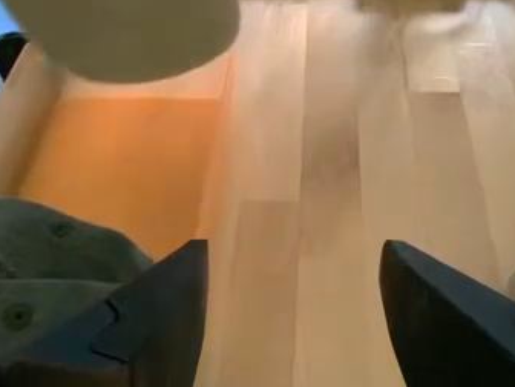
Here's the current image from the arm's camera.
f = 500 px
Identify whether the orange tray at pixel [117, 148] is left or right of the gripper in the image. Reply in plain English.
Hmm, left.
if the hand moves 67 cm straight ahead, does it still fall short of the orange tray
Return a boolean.
false
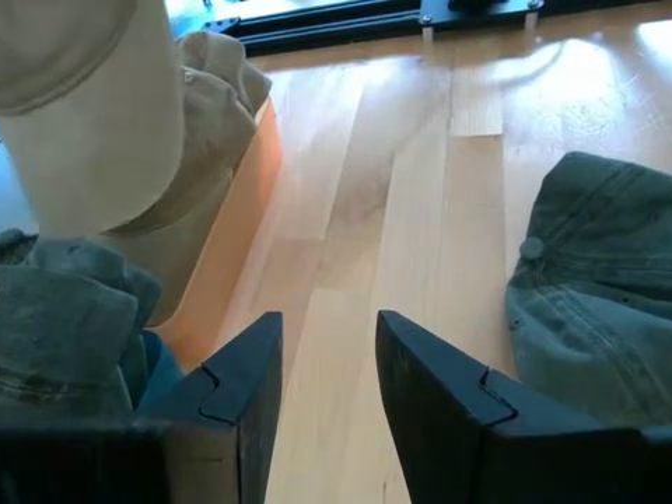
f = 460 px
Identify whether the green hat at pixel [622, 308] is left or right of the gripper in the image. Reply in plain English.
Hmm, right.
if the hand moves 9.7 cm straight ahead, does it still fall short of the green hat at pixel [622, 308]
Return a boolean.
true
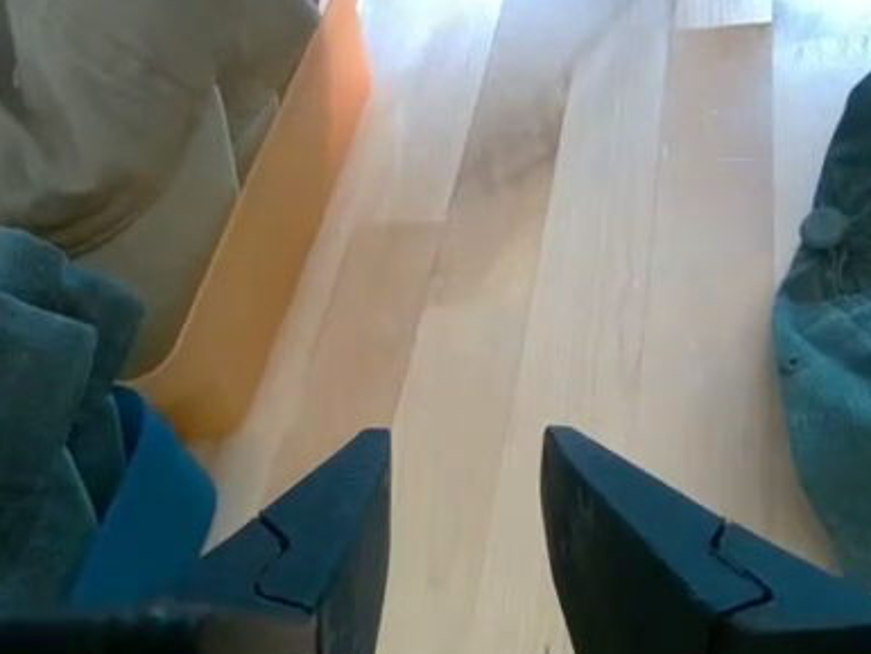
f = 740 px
Identify whether the orange bin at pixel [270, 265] is left or right of the gripper in the image. Reply in plain English.
Hmm, left.
if the hand moves 10 cm straight ahead, does it still fall short of the orange bin
Return a boolean.
true
